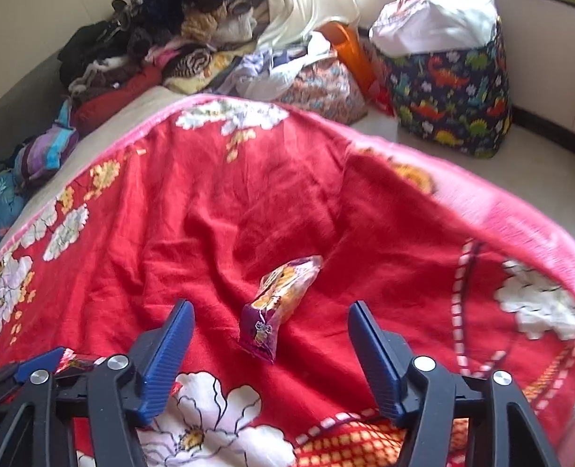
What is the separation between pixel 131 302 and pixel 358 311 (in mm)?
199

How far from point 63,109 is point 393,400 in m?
1.66

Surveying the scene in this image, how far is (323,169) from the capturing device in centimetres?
24.6

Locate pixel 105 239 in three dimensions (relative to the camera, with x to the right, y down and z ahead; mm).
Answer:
(-212, 7, 288)

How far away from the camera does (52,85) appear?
1.25 metres

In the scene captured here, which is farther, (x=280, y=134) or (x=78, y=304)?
(x=280, y=134)

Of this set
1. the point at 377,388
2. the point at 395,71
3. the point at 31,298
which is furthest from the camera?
the point at 395,71

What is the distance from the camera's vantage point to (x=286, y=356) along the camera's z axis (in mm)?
158

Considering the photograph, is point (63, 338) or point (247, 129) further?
point (247, 129)

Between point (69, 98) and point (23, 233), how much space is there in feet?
3.76

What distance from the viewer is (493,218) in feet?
0.60

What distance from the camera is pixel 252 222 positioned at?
237mm

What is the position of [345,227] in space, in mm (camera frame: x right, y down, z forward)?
(41, -4, 203)

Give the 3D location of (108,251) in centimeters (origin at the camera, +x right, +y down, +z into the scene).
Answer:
(-18.2, 1.8, 25.3)

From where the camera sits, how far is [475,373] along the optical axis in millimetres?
123

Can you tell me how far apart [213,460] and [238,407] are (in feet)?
0.13

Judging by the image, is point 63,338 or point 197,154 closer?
point 63,338

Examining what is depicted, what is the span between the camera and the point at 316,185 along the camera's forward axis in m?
0.24

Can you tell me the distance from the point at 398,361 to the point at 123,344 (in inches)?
7.84

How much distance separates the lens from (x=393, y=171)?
0.640ft

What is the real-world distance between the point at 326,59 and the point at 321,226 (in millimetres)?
1233

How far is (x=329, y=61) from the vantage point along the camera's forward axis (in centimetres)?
115.3

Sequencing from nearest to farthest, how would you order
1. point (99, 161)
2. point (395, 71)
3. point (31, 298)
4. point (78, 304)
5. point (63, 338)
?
point (63, 338)
point (78, 304)
point (31, 298)
point (99, 161)
point (395, 71)
